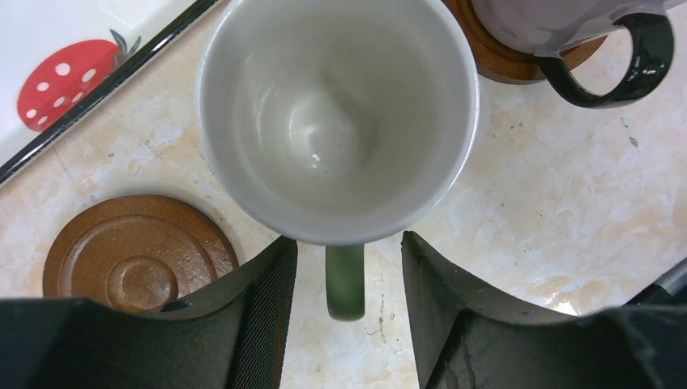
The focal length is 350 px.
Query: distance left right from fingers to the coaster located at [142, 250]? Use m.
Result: 0.120 metres to the left.
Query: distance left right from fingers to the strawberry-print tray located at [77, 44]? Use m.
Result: 0.152 metres to the left.
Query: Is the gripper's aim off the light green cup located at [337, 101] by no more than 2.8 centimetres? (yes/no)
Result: No.
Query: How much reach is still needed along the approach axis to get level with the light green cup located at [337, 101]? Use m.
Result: Around 0.029 metres.
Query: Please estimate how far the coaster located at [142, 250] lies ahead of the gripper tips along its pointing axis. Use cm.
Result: Around 2.3 centimetres.
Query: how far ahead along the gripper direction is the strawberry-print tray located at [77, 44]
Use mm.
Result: Around 107 millimetres.
